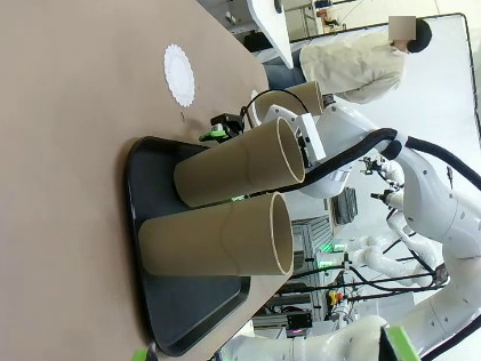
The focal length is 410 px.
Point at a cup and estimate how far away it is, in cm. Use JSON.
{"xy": [242, 237], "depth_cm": 38.3}
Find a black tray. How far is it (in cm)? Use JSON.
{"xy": [182, 307], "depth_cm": 50.8}
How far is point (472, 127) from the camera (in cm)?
333.0
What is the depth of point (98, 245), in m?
0.372
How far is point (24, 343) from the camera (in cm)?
25.8
